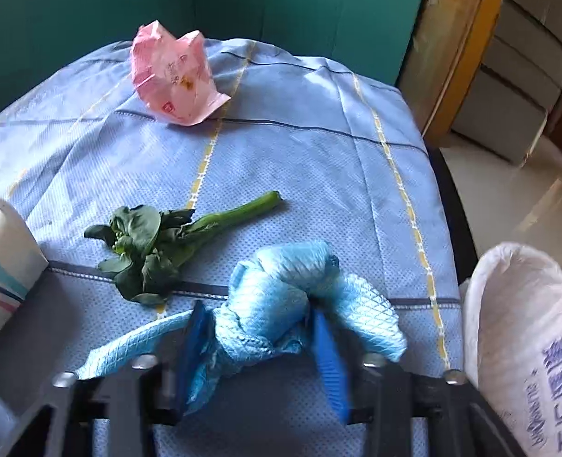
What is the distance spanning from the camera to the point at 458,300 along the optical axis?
0.527 feet

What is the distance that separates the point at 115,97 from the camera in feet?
0.843

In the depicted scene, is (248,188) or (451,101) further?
(451,101)

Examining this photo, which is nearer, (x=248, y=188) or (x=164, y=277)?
(x=164, y=277)

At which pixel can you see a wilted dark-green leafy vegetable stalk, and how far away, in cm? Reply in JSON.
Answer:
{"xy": [154, 250], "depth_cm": 12.6}

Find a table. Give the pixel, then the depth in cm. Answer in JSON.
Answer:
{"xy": [311, 129], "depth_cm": 24.8}

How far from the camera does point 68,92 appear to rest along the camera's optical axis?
0.264 metres

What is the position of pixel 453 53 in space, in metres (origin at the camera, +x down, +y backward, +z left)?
(-0.700, -0.830, -0.709)

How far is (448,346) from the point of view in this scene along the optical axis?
0.139m

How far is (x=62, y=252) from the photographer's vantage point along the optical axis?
135 mm

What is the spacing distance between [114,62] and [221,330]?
0.422 metres

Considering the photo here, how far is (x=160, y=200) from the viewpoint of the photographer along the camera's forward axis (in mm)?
170

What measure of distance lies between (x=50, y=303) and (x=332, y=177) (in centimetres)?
20.6

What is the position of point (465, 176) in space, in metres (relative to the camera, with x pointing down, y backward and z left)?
(-0.266, -1.207, -0.933)

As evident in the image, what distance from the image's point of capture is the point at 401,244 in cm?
18.1

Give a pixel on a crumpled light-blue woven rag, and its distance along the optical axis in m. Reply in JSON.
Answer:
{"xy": [289, 305], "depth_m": 0.104}

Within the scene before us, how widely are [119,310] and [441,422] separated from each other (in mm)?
143

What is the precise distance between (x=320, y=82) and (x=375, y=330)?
1.021 feet

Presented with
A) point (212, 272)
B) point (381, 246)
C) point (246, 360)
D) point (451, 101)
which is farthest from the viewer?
point (451, 101)

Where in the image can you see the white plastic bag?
(533, 351)

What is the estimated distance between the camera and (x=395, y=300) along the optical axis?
0.154 metres

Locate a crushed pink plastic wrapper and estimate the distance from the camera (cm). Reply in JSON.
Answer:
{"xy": [172, 78], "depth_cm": 20.6}
